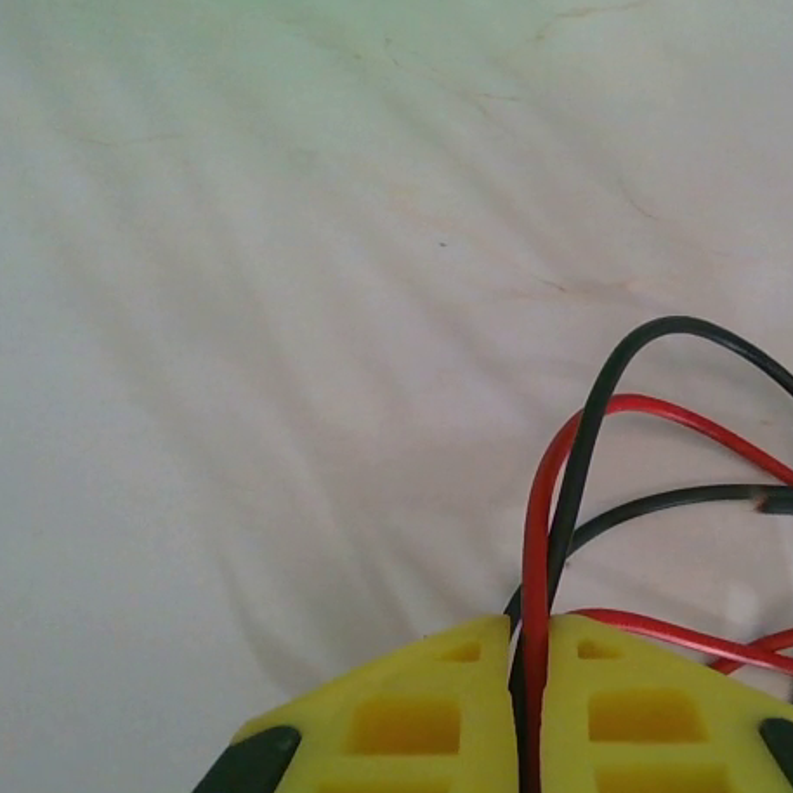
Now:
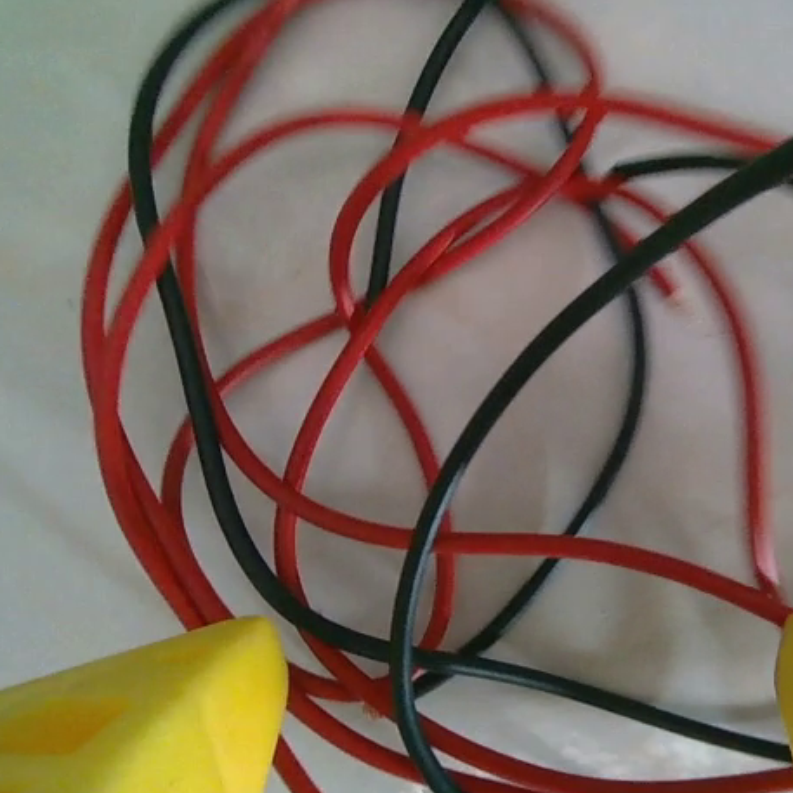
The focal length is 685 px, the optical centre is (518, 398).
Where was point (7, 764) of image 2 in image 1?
on the gripper
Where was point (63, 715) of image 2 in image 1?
on the gripper
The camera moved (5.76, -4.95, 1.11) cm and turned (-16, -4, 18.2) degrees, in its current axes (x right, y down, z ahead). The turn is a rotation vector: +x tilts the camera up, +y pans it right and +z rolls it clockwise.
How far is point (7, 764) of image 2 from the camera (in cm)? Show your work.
Same point in image 1: it moves with the camera, so can't triangulate
Depth by eye ≈ 5.9 cm
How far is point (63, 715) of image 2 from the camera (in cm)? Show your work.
Same point in image 1: it moves with the camera, so can't triangulate
Depth by eye ≈ 7.2 cm
